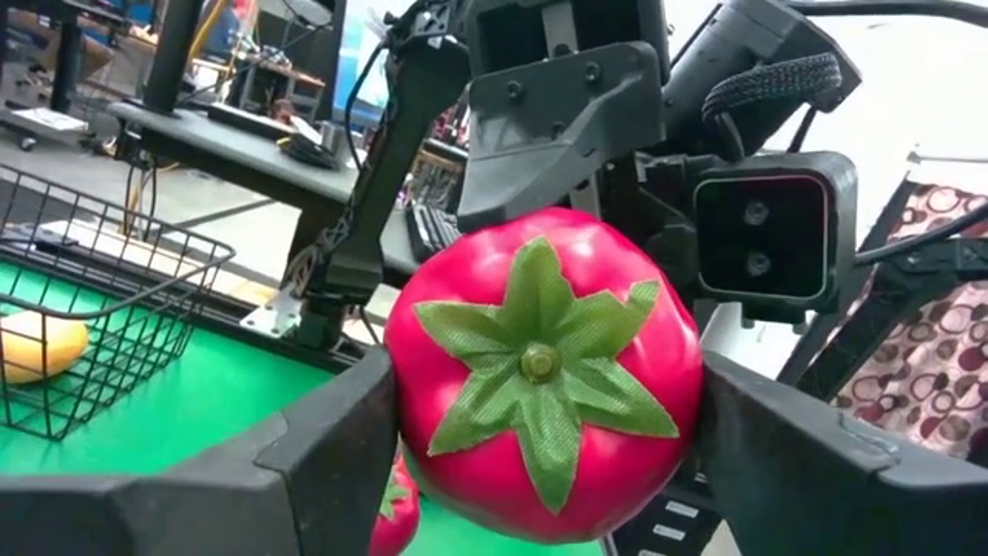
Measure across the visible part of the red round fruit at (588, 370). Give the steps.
Actual size ≈ 5.9 cm
Endpoints: (399, 405), (700, 350)
Size in the image = √((700 - 399)² + (405 - 350)²) = 306 px
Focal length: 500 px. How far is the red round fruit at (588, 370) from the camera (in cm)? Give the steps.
Distance from the camera = focal length · actual size / size in the image = 500 · 5.9 / 306 = 9.6 cm
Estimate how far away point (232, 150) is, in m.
0.840
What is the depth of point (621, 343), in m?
0.089
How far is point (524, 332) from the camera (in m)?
0.092
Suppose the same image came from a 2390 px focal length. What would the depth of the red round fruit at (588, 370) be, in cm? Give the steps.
Distance from the camera = focal length · actual size / size in the image = 2390 · 5.9 / 306 = 46.1 cm
